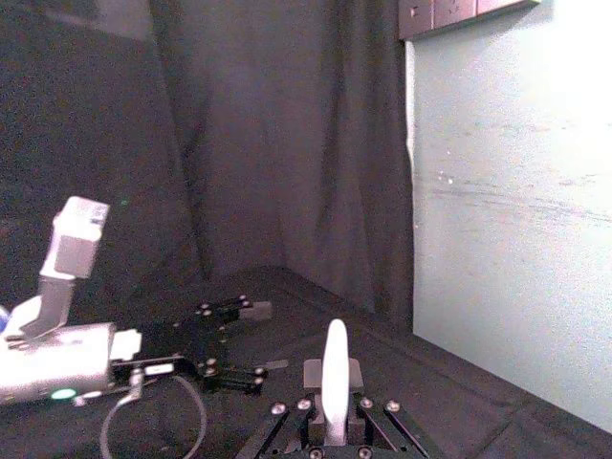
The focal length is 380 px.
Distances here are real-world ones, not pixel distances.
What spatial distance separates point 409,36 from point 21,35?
2.314ft

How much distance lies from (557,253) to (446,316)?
0.983ft

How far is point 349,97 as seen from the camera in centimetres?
82.4

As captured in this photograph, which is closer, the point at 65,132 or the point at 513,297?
the point at 65,132

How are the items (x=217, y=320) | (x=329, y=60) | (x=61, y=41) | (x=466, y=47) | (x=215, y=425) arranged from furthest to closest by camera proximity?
(x=329, y=60) → (x=466, y=47) → (x=61, y=41) → (x=215, y=425) → (x=217, y=320)

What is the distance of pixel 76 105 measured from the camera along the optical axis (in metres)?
0.66

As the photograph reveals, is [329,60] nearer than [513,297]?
No

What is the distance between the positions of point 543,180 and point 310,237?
1.593 ft

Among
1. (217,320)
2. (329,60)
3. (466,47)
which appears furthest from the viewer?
(329,60)

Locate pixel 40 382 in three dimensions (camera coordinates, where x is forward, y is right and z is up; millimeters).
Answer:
(292, -207, -119)

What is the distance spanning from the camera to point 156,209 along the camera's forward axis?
760 mm

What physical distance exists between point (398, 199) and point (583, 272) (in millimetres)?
376

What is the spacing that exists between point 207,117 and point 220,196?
0.17 metres

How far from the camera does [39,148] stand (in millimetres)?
656

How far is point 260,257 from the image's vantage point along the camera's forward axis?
0.89 meters

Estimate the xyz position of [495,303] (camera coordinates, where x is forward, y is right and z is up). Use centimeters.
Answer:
(77.1, 39.2, -15.1)

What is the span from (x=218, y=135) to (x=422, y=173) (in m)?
0.46

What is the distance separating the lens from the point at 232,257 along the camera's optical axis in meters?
0.87

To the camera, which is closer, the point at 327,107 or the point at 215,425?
the point at 215,425

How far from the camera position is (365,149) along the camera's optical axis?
853 millimetres

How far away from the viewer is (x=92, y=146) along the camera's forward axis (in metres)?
0.68

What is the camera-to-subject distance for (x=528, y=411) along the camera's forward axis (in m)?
0.39

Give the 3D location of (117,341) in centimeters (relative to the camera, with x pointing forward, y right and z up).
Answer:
(33.7, -17.0, -10.1)
